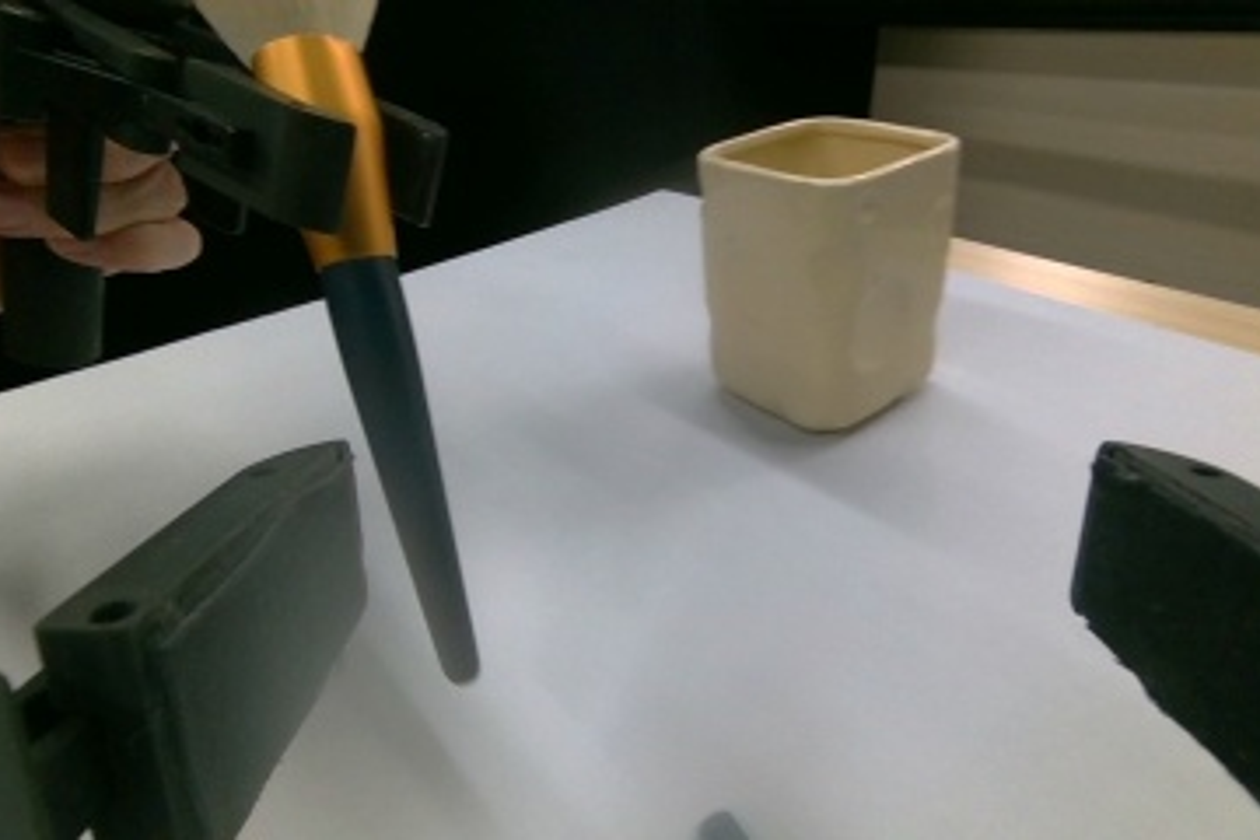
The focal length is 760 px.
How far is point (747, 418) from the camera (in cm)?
33.7
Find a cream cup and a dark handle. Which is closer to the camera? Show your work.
Cream cup: pixel (827, 264), depth ≈ 27.2 cm
Dark handle: pixel (407, 474), depth ≈ 16.9 cm
Compare the depths: 16.9 < 27.2
Answer: dark handle
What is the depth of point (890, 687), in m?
0.212
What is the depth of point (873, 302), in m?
0.287
